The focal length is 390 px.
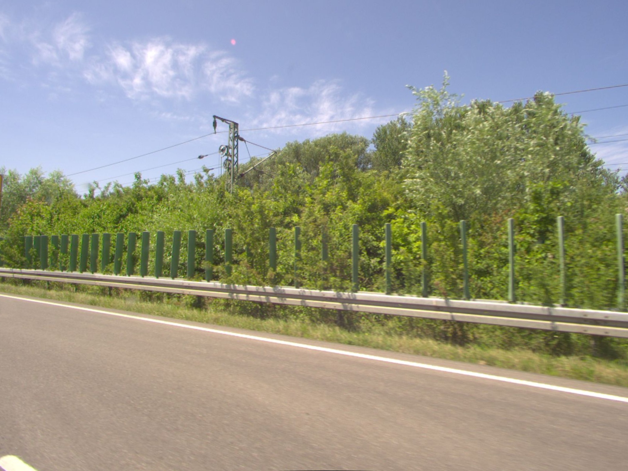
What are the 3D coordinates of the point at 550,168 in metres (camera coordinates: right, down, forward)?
(5.24, -1.44, 8.41)

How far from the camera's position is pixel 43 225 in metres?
20.4

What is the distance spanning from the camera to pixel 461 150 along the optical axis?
8470 millimetres

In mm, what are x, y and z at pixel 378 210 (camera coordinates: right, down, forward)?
(1898, -705, 11319)

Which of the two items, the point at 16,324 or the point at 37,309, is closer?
the point at 16,324

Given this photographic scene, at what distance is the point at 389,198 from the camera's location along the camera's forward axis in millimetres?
10656

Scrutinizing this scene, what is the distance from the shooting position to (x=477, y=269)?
7.87 metres

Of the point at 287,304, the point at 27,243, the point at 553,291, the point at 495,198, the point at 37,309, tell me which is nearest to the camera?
the point at 553,291

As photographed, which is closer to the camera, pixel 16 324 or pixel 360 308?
pixel 360 308

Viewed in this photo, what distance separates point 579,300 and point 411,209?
5.09 metres

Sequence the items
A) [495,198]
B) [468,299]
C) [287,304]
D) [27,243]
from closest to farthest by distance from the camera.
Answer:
[468,299]
[287,304]
[495,198]
[27,243]

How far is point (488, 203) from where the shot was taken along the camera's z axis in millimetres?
10205

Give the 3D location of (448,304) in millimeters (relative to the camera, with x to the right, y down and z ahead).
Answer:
(2051, 1012, 5781)

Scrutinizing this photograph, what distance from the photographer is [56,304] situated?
409 inches

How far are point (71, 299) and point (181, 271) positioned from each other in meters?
3.09

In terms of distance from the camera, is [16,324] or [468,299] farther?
[16,324]

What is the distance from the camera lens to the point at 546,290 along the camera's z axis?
16.7 ft

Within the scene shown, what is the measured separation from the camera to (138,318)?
8.29 m

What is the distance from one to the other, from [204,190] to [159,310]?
4.35 meters

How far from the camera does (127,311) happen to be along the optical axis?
9.26 metres

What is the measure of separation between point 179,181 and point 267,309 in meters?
9.22

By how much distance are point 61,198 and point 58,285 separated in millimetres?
10741

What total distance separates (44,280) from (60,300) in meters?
3.83
